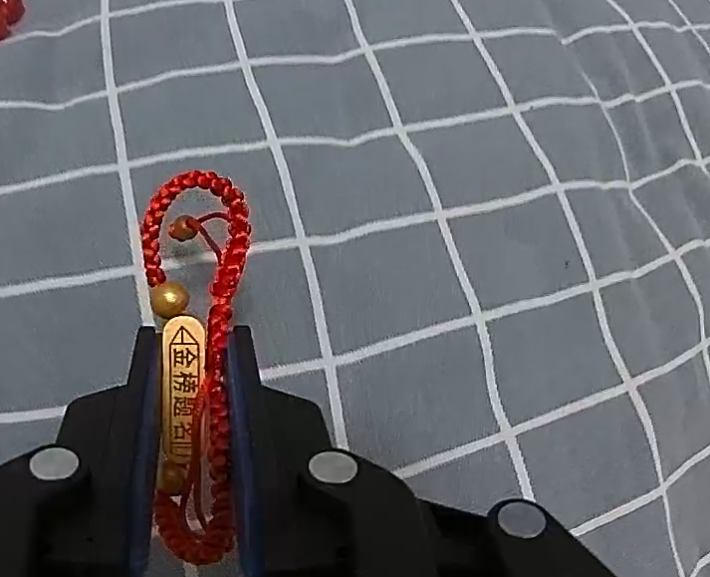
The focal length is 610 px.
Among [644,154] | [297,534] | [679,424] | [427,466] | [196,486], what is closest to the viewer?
[297,534]

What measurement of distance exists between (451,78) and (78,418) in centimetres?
19.3

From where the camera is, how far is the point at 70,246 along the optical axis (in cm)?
16.7

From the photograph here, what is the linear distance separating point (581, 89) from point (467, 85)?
5.6 cm

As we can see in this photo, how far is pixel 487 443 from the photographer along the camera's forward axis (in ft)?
0.57

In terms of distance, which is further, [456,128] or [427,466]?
[456,128]

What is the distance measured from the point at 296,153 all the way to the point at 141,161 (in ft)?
0.17

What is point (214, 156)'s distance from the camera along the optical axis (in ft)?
0.62

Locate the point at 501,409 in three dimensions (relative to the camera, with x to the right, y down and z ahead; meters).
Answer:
(0.045, 0.037, 0.180)

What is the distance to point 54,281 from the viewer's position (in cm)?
16.1

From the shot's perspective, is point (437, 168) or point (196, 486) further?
point (437, 168)

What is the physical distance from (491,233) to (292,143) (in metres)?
0.07

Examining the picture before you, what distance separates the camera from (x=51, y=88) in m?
0.19

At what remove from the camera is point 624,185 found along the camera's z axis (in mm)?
231

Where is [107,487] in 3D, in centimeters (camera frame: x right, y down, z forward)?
(-3.0, 2.6, 7.1)

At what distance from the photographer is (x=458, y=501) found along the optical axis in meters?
0.17

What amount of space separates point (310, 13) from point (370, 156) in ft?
0.23

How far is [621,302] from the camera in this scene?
0.21 m

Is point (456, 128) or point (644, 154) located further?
point (644, 154)

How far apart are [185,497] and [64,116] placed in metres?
0.14

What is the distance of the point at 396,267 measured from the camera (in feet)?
0.63

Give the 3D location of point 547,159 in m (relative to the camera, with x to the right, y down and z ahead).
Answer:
(0.074, -0.045, 0.222)

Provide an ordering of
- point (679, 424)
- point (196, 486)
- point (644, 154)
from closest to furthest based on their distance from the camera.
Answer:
point (196, 486)
point (679, 424)
point (644, 154)
